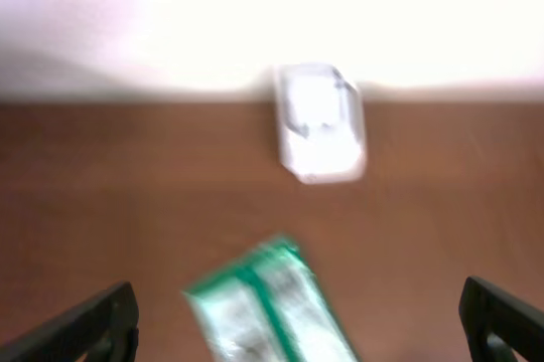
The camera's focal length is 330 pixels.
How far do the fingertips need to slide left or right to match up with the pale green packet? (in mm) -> Measured sideways from the fingers, the position of the pale green packet is 53 millimeters to the left.
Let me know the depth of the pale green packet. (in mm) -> As far as I can tell, the pale green packet is 405 millimeters from the camera.
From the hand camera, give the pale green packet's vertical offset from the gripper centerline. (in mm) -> In the end effector's frame, the pale green packet's up/down displacement from the approach line is 242 millimeters down.
